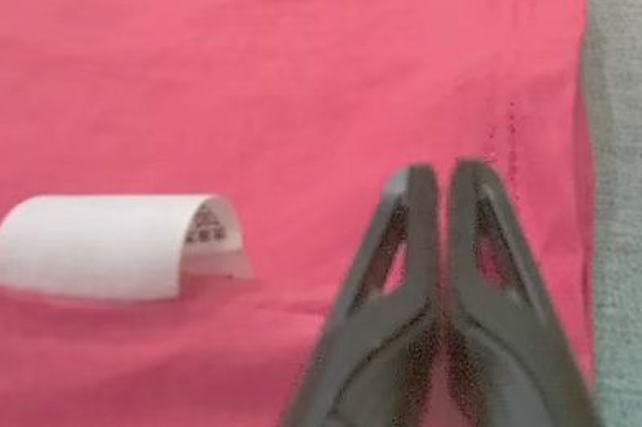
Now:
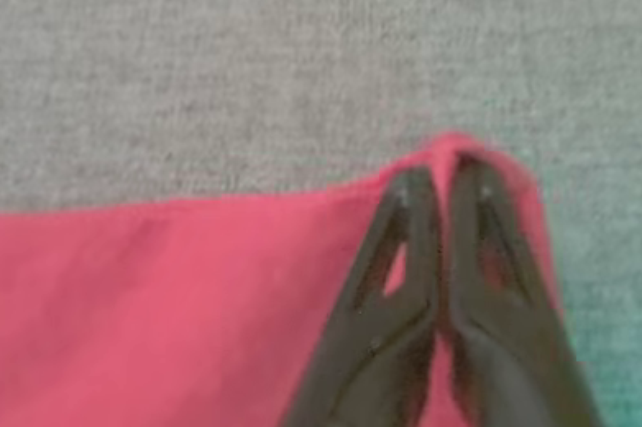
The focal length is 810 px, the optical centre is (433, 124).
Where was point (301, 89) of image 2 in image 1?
hidden
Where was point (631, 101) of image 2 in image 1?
out of view
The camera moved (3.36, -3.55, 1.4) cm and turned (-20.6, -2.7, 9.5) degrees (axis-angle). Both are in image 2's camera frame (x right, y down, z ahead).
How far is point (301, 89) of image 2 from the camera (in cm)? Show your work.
In image 1: hidden, so can't triangulate
Depth by eye ≈ 12.7 cm
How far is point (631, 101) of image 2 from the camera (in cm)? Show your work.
In image 1: out of view, so can't triangulate
Depth by eye ≈ 12.1 cm
